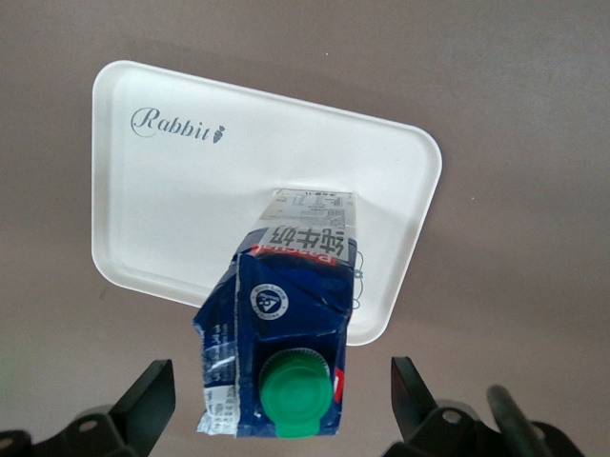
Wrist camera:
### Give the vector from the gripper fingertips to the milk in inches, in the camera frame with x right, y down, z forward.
(0.1, -0.7, -0.2)

